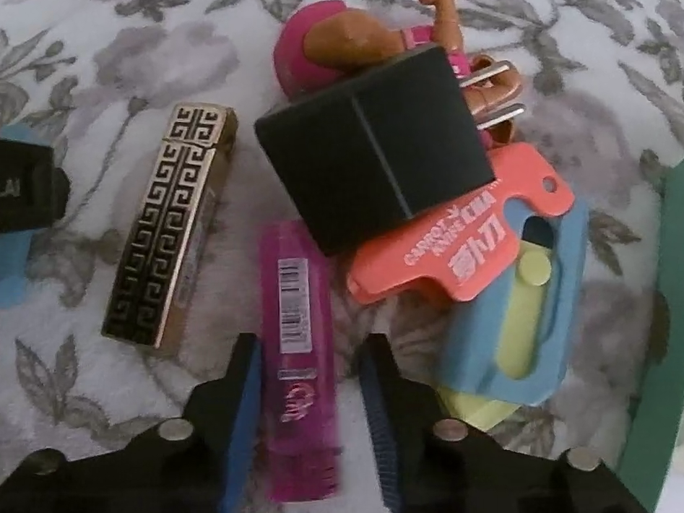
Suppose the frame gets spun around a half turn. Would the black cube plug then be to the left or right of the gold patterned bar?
left
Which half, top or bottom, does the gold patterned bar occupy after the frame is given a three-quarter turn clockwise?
bottom
